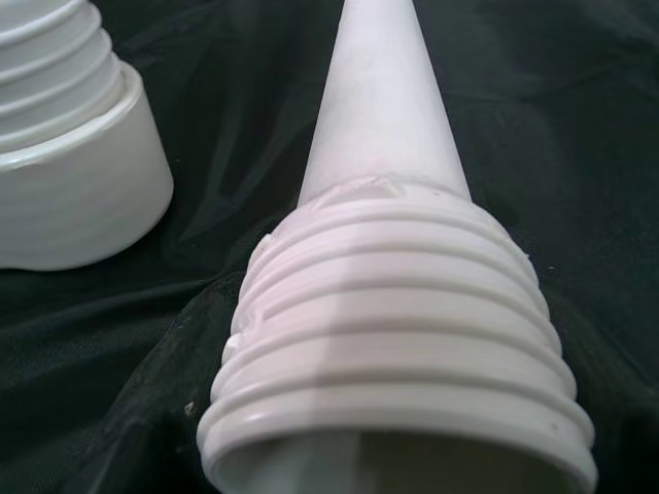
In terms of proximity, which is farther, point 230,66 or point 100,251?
point 230,66

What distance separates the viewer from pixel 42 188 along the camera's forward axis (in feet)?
0.32

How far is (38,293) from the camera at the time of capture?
0.363 ft

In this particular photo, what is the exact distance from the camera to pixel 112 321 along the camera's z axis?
0.342ft

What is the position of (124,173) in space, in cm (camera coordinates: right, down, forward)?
(-5.5, -1.9, 11.2)

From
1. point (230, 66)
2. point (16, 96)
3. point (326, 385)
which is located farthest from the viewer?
point (230, 66)

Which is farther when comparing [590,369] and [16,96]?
[16,96]

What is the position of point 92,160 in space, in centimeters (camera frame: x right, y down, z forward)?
(-5.7, -2.0, 10.1)

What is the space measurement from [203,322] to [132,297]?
0.05 m

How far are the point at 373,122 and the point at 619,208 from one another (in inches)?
3.99

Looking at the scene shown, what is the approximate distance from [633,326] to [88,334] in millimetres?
143

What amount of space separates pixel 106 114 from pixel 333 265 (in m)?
0.08

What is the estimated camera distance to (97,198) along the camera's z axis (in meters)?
0.11

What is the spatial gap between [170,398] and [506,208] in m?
0.12

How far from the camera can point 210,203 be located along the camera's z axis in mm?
138

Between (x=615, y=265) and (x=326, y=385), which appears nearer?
(x=326, y=385)

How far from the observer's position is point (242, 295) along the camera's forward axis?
66mm

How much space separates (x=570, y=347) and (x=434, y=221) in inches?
1.23

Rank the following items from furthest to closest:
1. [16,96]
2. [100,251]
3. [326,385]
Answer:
[100,251] > [16,96] > [326,385]

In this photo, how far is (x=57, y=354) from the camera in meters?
0.10

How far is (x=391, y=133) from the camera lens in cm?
9.3

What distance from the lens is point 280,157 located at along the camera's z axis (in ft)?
0.51

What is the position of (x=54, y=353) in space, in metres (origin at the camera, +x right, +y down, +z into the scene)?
(-0.065, 0.026, 0.099)
